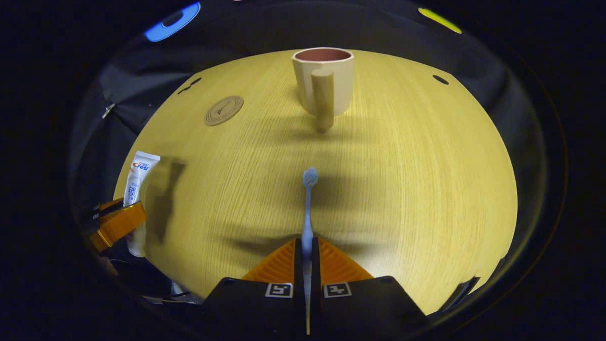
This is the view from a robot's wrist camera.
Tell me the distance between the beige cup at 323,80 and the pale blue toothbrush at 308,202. 13.9 cm
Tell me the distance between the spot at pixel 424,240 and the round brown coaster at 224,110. 40.0 cm
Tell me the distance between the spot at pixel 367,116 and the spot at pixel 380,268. 22.7 cm
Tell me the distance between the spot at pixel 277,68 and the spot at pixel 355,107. 26.1 cm
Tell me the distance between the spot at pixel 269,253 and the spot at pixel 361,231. 10.2 cm
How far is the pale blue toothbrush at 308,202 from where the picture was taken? 16.7 cm
